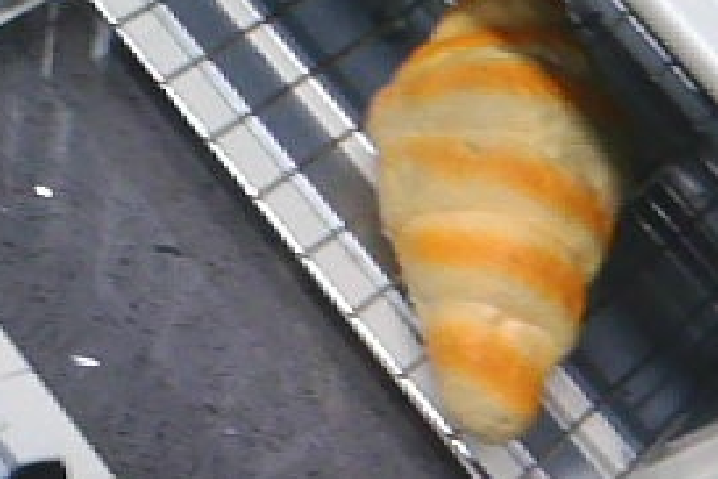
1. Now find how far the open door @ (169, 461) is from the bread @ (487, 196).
5.6 inches
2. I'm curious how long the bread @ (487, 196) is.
4.4 inches
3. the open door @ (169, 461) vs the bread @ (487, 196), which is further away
the open door
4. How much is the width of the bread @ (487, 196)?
2.8 inches
